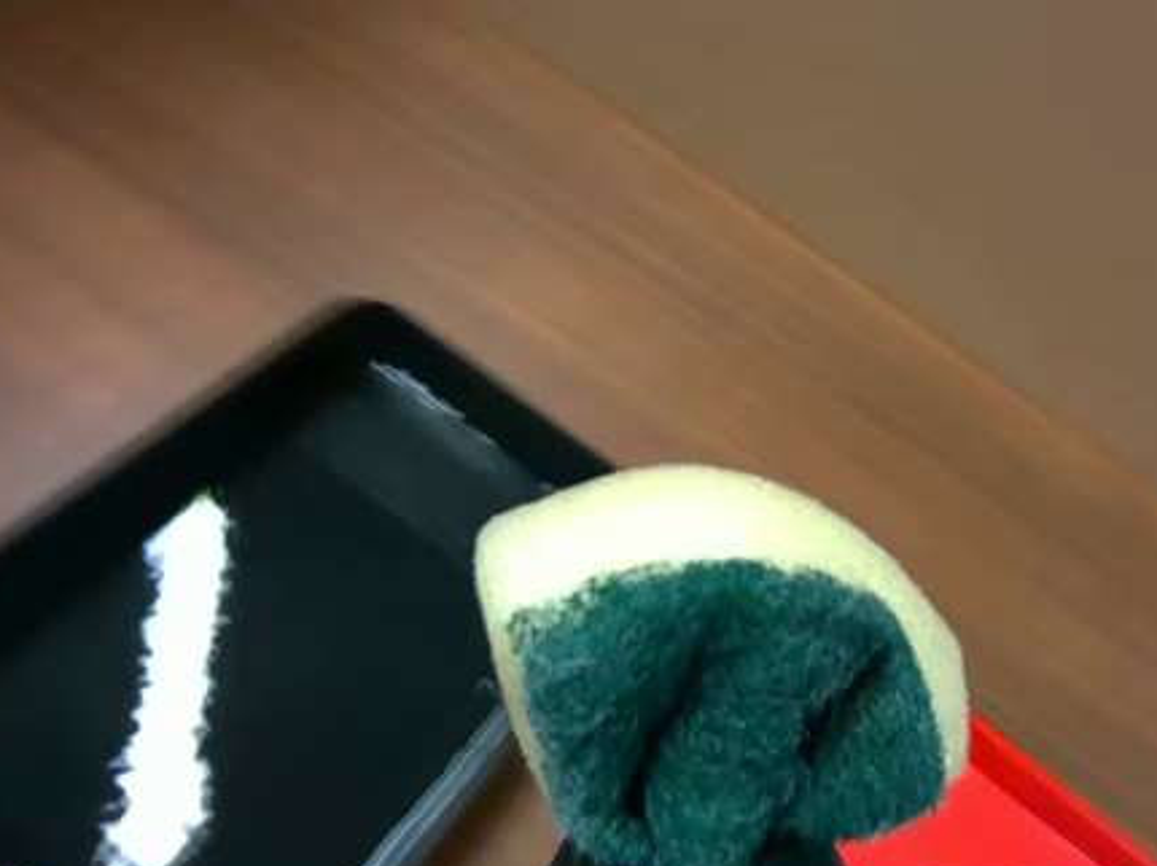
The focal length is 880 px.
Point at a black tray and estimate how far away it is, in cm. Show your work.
Location: (195, 646)
Opposite edges: (53, 509), (448, 825)
Span in the image = √((448 - 53)² + (825 - 509)²) = 506 px
Real span ≈ 19.2 cm
Depth = focal length × real span / span in the image = 880 × 19.2 / 506 = 33.4 cm
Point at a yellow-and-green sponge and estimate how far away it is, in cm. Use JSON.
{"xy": [730, 646], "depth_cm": 7.2}
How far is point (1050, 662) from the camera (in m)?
0.47
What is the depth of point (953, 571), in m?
0.48
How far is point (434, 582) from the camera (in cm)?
38.6
